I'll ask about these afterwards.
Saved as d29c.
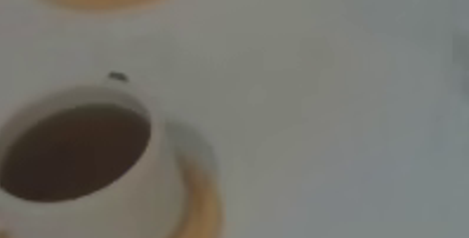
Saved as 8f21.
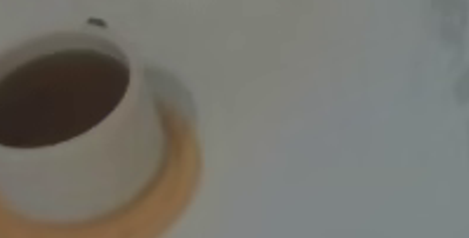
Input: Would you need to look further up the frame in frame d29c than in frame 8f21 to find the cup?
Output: No
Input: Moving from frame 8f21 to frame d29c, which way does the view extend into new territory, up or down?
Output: Up
